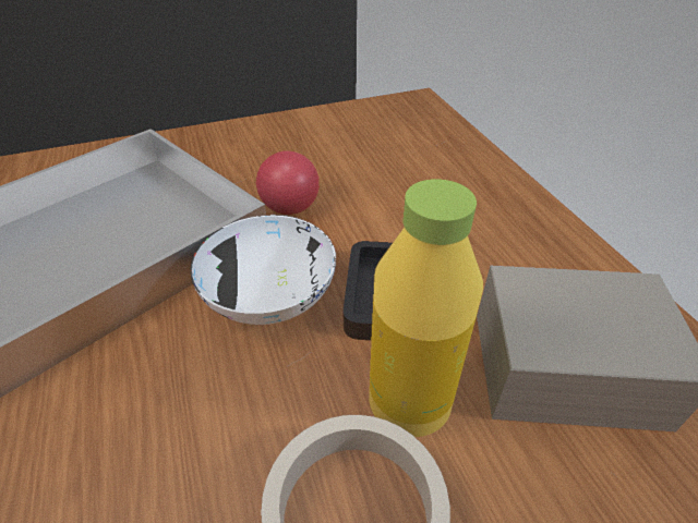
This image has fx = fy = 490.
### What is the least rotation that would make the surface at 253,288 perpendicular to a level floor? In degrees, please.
90°

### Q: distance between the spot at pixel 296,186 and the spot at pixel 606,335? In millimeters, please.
259 mm

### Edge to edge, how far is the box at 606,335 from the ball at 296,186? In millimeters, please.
173 mm

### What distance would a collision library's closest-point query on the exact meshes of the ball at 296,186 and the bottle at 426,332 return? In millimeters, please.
169 mm

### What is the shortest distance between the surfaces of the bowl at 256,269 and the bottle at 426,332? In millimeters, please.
57 mm

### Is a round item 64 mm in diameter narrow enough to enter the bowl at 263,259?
yep

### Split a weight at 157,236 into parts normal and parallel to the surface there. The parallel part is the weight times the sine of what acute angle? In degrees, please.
0°

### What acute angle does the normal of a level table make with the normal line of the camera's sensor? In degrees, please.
47°

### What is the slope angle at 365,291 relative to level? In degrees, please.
0°

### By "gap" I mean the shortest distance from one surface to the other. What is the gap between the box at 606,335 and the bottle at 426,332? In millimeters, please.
23 mm

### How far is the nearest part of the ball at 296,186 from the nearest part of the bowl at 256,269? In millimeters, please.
34 mm

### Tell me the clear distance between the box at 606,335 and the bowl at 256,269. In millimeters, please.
106 mm

